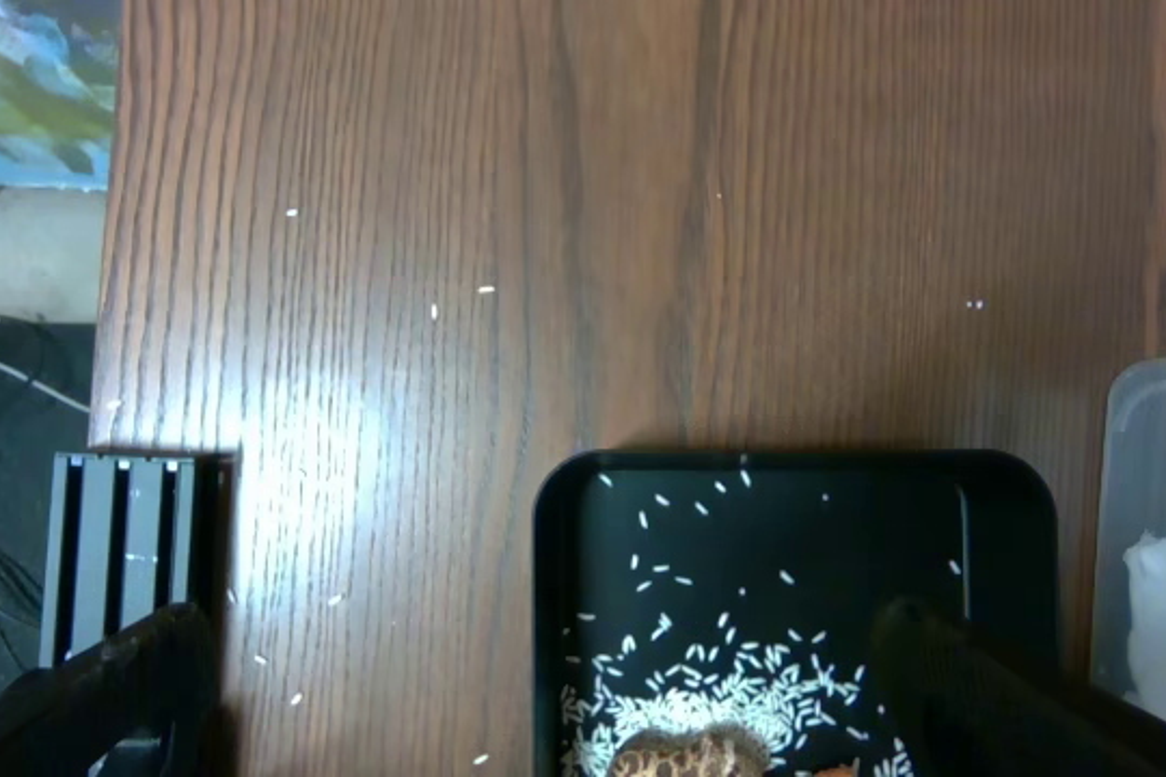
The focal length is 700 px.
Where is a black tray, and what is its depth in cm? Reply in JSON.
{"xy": [864, 521], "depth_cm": 28.7}
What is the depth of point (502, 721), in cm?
29.1
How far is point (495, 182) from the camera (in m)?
0.300
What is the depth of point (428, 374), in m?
0.298
